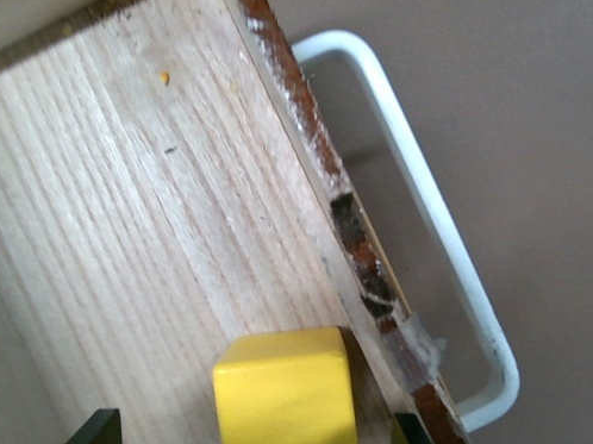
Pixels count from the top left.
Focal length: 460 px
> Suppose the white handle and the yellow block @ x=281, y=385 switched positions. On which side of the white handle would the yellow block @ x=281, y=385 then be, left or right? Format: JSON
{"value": "right"}
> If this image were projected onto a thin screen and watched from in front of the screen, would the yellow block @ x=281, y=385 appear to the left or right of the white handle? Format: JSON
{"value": "left"}
